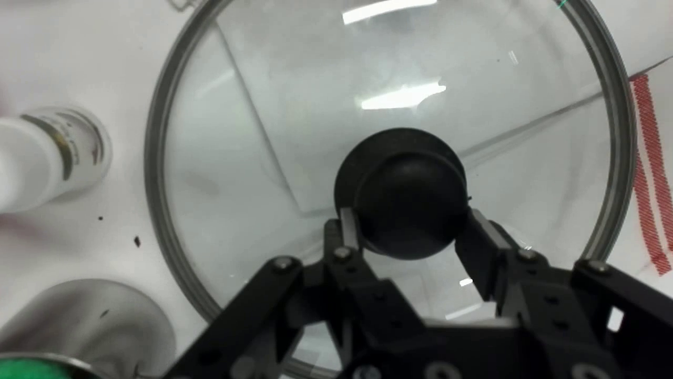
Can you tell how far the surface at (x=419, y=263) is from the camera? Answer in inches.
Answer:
9.8 inches.
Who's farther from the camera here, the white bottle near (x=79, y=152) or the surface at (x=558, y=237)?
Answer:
The surface at (x=558, y=237).
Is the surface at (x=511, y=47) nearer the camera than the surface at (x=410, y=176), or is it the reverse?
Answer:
The surface at (x=410, y=176).
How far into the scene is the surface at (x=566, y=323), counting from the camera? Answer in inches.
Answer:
3.6 inches.
